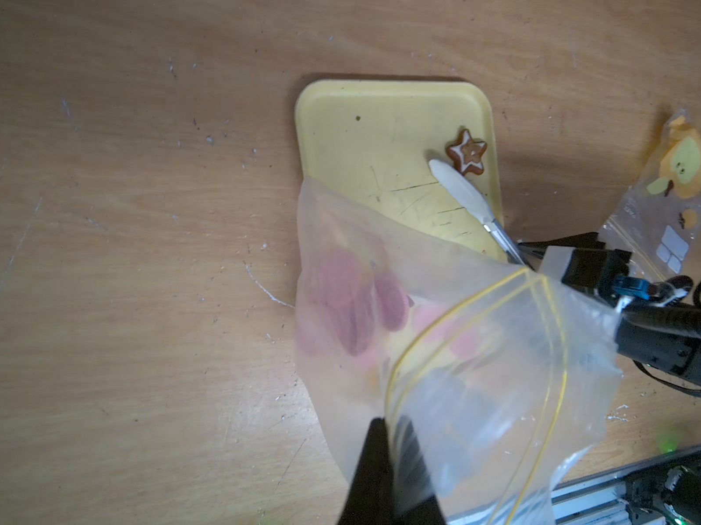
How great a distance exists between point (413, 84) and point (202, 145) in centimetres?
22.3

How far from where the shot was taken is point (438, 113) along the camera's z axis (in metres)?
0.329

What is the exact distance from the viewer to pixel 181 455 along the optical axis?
287mm

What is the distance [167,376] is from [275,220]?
16.2cm

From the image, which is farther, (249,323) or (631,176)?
(631,176)

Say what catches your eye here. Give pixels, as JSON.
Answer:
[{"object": "clear resealable bag", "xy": [409, 327]}]

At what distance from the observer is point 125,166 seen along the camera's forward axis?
275 millimetres

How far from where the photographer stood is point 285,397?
0.996 feet

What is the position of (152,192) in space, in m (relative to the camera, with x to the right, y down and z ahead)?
(-0.169, -0.057, 0.279)

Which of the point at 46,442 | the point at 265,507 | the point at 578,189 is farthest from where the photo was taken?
the point at 578,189

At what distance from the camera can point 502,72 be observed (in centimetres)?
34.5

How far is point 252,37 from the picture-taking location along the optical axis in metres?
0.291

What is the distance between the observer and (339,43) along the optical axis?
1.007 ft

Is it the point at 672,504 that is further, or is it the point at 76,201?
the point at 672,504

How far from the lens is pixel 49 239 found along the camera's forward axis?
266 mm

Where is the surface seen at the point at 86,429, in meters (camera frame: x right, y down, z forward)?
(-0.217, 0.131, 0.274)

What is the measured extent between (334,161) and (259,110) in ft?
0.266

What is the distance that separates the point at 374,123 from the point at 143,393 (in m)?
0.323
